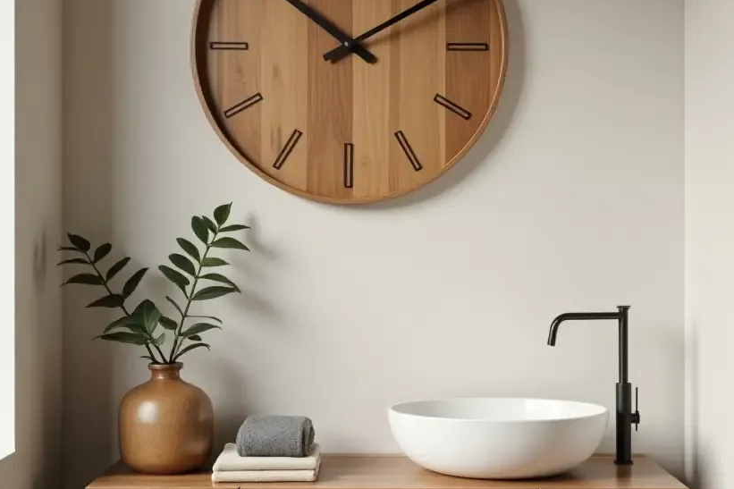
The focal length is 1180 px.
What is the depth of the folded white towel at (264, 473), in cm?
239.5
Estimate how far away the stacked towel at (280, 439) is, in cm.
242.0
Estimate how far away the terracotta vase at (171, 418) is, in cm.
248.6
